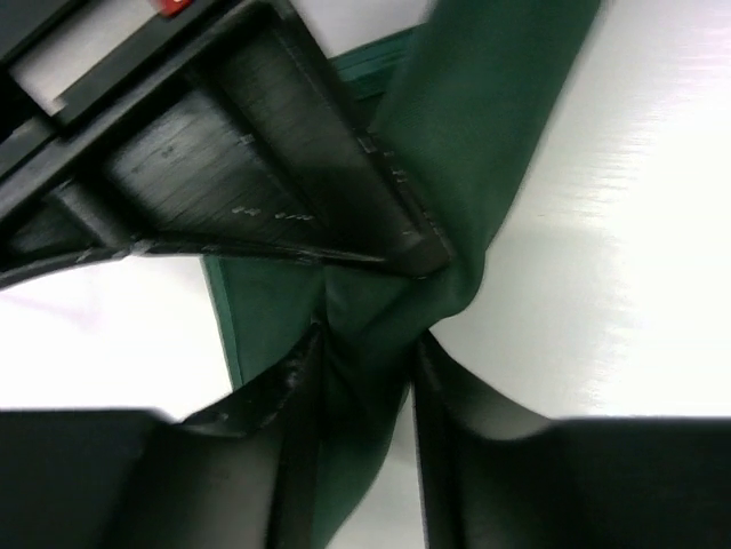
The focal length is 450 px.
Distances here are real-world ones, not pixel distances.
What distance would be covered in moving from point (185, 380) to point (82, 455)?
0.18 m

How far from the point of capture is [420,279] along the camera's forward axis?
0.429ft

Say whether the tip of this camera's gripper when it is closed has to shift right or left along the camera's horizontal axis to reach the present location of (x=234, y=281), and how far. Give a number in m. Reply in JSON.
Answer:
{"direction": "left", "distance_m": 0.052}

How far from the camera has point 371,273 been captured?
127 mm

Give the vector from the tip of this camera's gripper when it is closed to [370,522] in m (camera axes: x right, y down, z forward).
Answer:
(0.001, 0.072, 0.015)

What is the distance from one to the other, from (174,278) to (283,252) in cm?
10.8

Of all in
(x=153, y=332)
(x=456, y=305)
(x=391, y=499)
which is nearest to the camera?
(x=456, y=305)

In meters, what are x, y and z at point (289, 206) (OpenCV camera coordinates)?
(-0.020, -0.017, 0.108)

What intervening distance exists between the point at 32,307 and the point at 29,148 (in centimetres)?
20.6

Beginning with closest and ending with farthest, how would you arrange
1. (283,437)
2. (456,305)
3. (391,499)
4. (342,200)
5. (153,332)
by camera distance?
(283,437)
(342,200)
(456,305)
(391,499)
(153,332)

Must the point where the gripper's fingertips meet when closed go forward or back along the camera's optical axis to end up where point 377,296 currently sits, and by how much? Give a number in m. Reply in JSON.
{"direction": "back", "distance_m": 0.021}

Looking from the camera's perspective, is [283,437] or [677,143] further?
[677,143]

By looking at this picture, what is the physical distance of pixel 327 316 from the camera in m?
0.14

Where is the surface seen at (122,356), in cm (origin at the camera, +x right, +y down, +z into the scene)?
(-12.1, 3.9, 21.5)

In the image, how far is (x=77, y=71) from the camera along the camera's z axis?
0.265 ft

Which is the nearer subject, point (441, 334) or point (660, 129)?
point (660, 129)

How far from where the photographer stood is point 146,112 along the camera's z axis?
9.0 cm

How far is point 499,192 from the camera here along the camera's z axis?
0.13 meters

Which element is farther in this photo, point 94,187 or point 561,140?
point 561,140

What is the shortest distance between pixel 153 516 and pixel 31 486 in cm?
1.4

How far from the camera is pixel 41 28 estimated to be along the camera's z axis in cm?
7.7

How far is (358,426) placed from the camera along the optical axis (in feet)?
0.45

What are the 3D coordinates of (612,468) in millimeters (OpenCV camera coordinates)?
(18, 14, 34)

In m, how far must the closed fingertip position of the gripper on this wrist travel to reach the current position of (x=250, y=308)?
0.05

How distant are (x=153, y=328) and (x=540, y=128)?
181 millimetres

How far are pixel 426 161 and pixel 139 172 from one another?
7.3 cm

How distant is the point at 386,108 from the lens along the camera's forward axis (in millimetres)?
128
